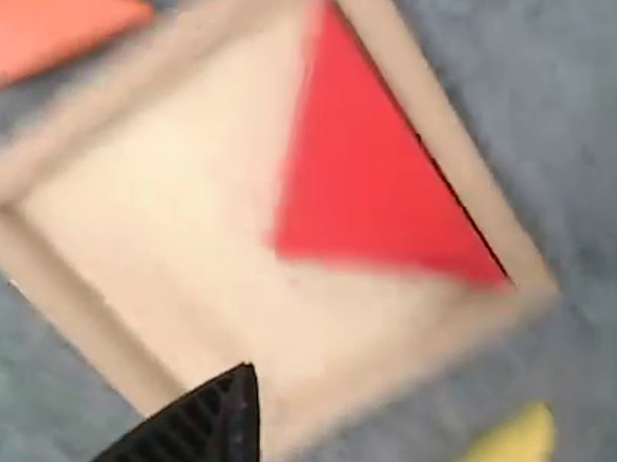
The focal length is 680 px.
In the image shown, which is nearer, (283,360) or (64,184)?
(64,184)

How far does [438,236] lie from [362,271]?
2.5 cm

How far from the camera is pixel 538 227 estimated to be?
20.0cm

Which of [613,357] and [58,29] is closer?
[58,29]

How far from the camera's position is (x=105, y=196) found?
191 millimetres

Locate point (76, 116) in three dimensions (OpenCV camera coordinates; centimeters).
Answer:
(-5.8, -2.9, 17.6)

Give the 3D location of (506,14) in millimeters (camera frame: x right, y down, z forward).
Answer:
(51, -55, 181)

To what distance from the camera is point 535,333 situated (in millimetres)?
212

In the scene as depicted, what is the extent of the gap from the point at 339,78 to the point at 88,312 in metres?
0.099

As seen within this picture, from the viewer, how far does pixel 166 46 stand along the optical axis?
0.563 feet

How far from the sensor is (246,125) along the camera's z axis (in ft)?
0.611

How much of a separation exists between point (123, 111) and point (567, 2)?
0.118 m

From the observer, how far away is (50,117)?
176mm

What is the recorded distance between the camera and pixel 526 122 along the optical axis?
190mm

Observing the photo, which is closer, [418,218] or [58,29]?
[58,29]

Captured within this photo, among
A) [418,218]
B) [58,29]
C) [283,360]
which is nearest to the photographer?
[58,29]

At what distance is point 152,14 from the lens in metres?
0.176

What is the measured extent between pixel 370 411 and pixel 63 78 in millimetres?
133

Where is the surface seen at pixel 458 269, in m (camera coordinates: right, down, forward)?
(0.043, 0.011, 0.194)

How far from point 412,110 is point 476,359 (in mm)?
83

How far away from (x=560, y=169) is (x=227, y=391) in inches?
4.87

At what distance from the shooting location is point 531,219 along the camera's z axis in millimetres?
200

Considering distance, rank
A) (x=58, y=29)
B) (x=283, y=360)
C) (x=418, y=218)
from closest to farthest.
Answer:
(x=58, y=29)
(x=418, y=218)
(x=283, y=360)
